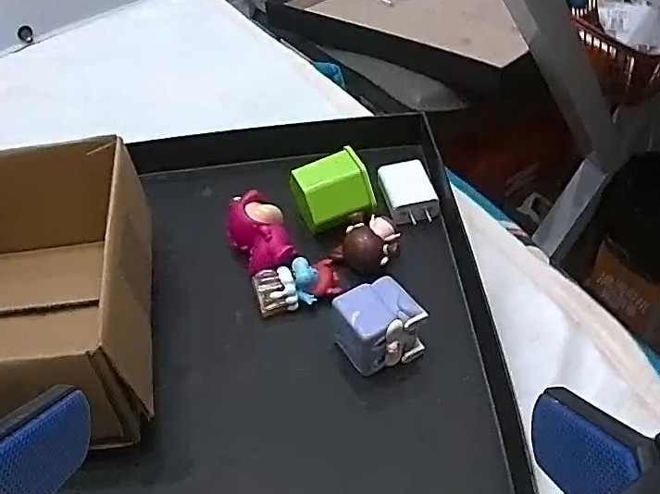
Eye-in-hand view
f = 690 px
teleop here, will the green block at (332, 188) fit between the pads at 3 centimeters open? no
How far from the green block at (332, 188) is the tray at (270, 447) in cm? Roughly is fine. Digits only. 19
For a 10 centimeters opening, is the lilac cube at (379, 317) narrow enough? yes
